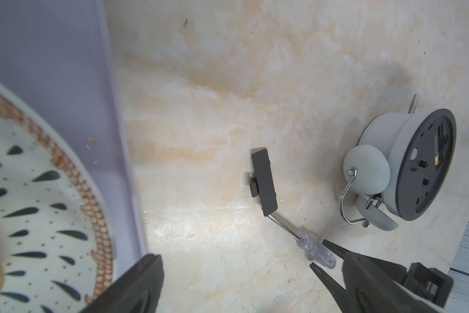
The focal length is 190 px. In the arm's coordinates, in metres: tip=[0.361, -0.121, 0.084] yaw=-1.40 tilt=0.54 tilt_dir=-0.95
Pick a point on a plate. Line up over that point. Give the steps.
Plate: at (26, 177)
Going straight down, the gripper lands at: (204, 195)
Offset right in the picture ≈ -0.089 m
Offset up in the picture ≈ 0.037 m
Picture right, in the arm's axes = (cos(yaw), sin(yaw)) = (cos(-1.40), sin(-1.40)) = (0.170, -0.985)
Picture up, in the arm's axes = (-sin(yaw), cos(yaw)) = (0.985, 0.170)
Move = offset right × picture right + offset up × picture up = -0.089 × (0.170, -0.985) + 0.037 × (0.985, 0.170) = (0.021, 0.094) m
Target = tip + move = (0.361, -0.121) + (0.021, 0.094) = (0.382, -0.027) m
Distance to move = √(0.021² + 0.094²) = 0.096 m
Already lined up (within 0.02 m)? 0.096 ≥ 0.02, so no
